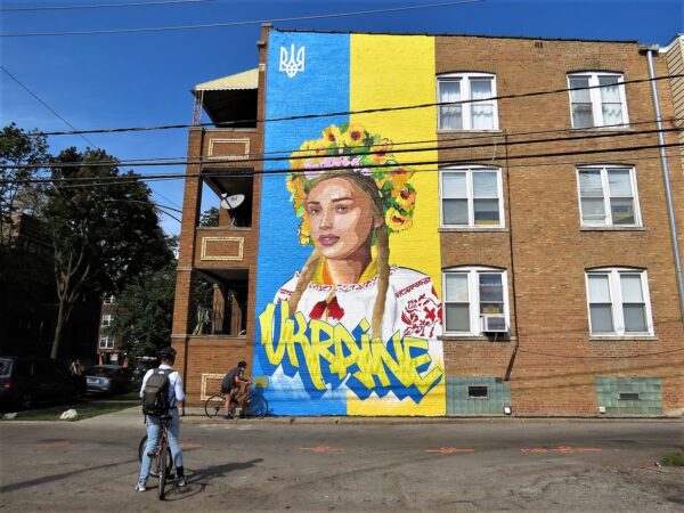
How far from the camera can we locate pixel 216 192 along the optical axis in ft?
61.8

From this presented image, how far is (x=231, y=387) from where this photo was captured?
562 inches

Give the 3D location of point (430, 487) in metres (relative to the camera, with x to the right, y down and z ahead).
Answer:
(1.13, 2.96, 6.99)

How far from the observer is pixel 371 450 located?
31.7 ft

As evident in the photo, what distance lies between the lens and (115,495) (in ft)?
21.9

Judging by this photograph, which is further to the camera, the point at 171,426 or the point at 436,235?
the point at 436,235

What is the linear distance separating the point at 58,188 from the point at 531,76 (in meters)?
24.9

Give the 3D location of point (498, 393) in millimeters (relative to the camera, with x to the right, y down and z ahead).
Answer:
(4257, 3730, 14828)

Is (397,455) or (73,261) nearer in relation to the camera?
(397,455)

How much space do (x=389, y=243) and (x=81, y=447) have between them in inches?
363

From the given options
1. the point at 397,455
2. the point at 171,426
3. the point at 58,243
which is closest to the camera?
the point at 171,426

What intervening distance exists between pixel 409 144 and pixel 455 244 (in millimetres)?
3225

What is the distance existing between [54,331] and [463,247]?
34.8 m

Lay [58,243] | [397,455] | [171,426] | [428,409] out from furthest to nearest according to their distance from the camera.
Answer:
1. [58,243]
2. [428,409]
3. [397,455]
4. [171,426]

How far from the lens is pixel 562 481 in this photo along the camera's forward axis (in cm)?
721

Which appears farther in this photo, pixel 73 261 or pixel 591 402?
pixel 73 261

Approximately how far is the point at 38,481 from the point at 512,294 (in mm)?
12050

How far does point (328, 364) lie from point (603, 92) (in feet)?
38.4

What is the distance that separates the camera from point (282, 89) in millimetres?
16828

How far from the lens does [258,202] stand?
53.2 ft

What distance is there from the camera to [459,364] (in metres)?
15.0

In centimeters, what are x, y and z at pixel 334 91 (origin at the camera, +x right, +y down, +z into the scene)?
(-23, -503, 1669)

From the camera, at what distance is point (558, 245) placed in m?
15.6
